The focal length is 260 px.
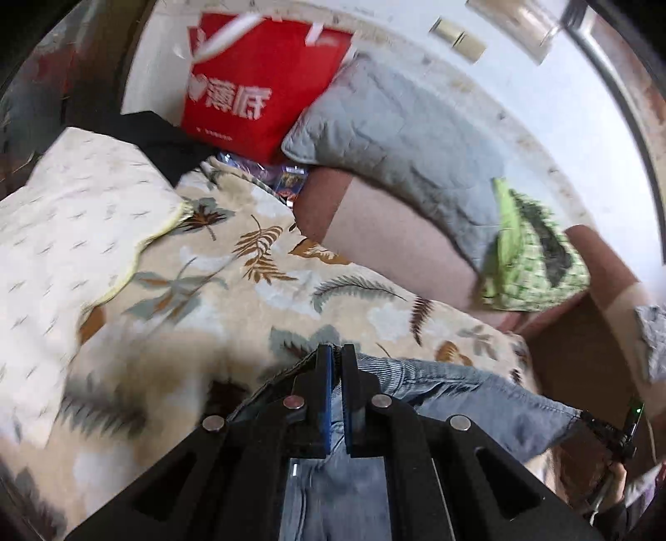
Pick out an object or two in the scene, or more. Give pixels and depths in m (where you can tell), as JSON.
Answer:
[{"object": "grey quilted pillow", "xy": [400, 142], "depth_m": 0.457}, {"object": "red bag", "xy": [258, 83], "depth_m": 0.334}, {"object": "pale quilt", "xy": [71, 225]}, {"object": "green patterned cloth", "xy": [529, 262], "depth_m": 0.523}]

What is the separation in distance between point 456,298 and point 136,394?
2.344ft

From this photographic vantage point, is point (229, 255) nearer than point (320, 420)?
No

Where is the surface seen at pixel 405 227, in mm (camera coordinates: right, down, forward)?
(170, -135, 566)

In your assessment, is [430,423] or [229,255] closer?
[430,423]

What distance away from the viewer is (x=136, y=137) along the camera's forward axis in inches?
12.56

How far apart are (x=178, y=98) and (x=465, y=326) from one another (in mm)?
1014

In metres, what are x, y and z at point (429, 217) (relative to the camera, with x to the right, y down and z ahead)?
(0.231, -0.163, 0.559)

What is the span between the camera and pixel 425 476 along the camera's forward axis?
45 mm

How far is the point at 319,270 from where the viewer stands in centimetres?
48.8

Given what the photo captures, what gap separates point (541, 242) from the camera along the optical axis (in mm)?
542

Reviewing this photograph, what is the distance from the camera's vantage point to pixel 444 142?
486 mm

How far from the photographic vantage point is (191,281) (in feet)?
1.09

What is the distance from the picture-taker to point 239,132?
429mm

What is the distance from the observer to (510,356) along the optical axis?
2.016ft

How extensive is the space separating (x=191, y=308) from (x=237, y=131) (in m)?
0.38

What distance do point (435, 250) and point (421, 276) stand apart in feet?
0.24

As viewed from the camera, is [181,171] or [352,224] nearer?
[181,171]
